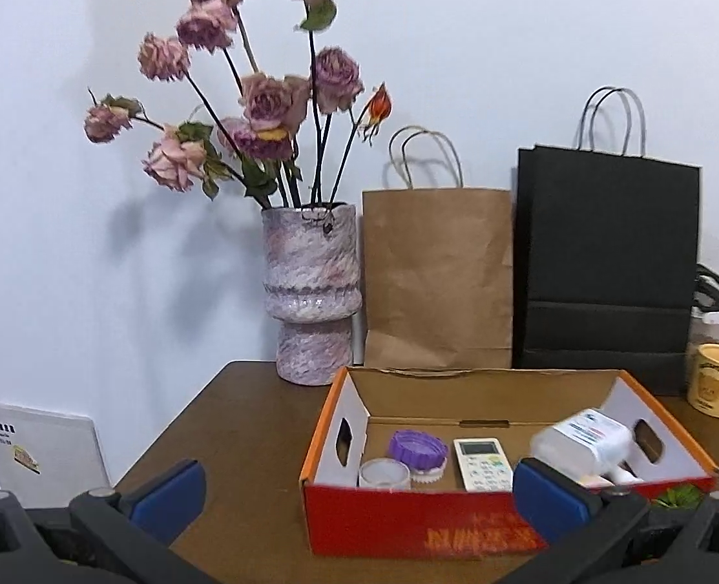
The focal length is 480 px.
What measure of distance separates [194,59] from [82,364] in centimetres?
60.1

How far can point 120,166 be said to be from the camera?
733mm

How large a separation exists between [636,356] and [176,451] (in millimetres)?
597

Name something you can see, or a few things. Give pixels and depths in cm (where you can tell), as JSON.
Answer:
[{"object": "white remote control", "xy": [483, 462], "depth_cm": 41.8}, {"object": "small clear jar", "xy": [384, 473]}, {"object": "black paper bag", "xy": [609, 265], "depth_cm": 56.8}, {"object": "brown paper bag", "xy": [438, 278], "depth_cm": 64.6}, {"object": "white label", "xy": [583, 440], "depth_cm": 37.3}, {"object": "purple lid", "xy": [416, 448], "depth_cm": 42.2}]

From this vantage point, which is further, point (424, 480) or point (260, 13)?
point (260, 13)

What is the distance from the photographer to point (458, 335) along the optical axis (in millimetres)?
645

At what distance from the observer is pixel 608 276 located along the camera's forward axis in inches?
22.45

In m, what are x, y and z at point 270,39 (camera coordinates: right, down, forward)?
(-0.135, -0.391, 0.661)

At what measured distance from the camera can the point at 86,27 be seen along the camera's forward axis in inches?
26.74

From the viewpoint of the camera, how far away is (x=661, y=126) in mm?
616

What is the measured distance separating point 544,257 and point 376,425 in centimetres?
29.6

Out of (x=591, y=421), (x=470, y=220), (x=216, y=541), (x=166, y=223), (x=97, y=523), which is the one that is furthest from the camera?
(x=166, y=223)

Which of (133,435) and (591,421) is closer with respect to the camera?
(591,421)

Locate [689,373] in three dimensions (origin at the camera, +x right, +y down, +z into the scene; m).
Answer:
(0.475, 0.104, 0.567)

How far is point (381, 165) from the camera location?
2.256ft

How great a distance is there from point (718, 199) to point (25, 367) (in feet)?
4.485

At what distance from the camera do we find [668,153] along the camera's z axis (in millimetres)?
623

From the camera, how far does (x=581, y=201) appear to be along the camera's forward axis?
562mm
